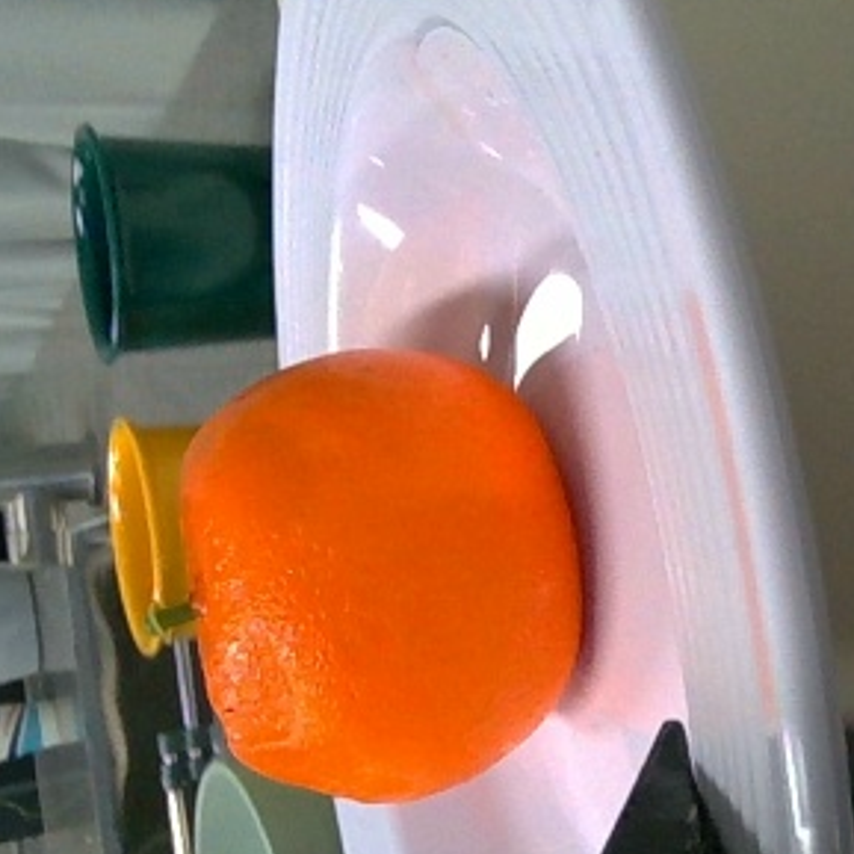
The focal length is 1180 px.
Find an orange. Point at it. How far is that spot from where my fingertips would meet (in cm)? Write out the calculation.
Where the fingertips would meet: at (696, 754), depth: about 10.0 cm
Orange: at (376, 512), depth: about 15.5 cm
Forward = object depth - fingertip depth = 15.5 - 10.0 = 5.5 cm
Right of the fingertips: about -3.8 cm
Down from the fingertips: about -2.0 cm
Total distance = sqrt(forward^2 + right^2 + down^2) = sqrt(5.5^2 + (-3.8)^2 + (-2.0)^2) = 7.0 cm
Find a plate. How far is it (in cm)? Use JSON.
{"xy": [500, 202], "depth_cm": 17.0}
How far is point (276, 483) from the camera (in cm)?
15.4
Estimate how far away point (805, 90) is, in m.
0.18
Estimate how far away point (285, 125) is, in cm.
20.8
